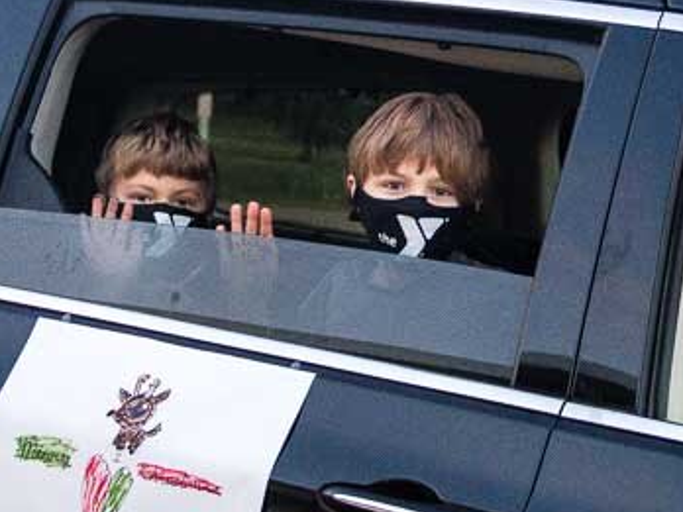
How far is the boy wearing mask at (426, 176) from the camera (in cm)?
314.5
